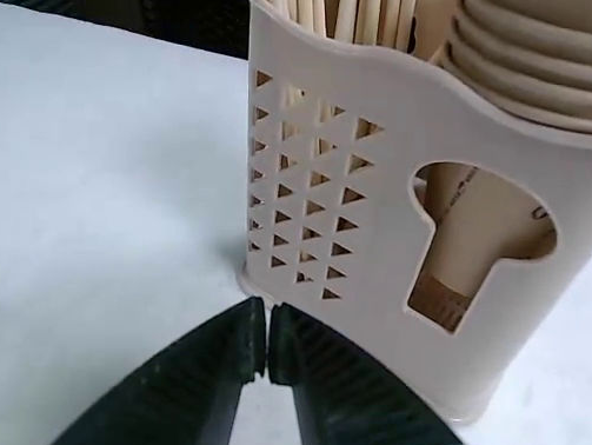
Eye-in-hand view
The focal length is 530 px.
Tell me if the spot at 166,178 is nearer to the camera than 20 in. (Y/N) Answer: Y
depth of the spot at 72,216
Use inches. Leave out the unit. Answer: 12.4
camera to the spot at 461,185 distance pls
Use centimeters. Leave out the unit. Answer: 17.5
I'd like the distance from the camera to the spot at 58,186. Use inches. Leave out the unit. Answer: 13.1
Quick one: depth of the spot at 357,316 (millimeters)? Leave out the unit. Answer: 240
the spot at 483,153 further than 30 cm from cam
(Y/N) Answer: N
